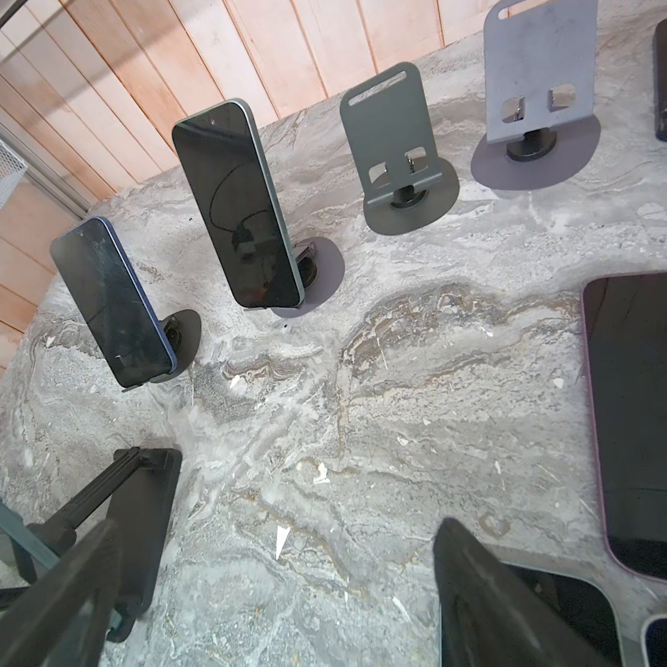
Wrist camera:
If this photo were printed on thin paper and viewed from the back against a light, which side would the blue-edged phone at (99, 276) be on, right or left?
right
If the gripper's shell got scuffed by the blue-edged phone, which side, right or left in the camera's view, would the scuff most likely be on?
left
